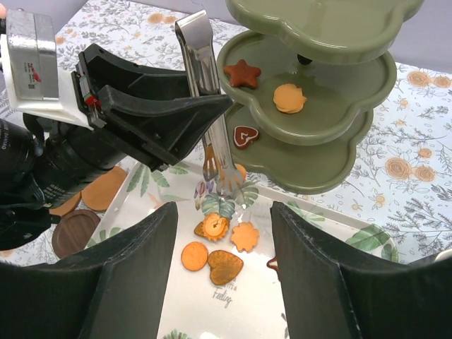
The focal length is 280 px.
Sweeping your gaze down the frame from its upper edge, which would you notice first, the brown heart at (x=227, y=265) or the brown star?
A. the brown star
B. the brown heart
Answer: A.
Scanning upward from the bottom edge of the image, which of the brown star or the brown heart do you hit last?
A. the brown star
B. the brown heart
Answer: A.
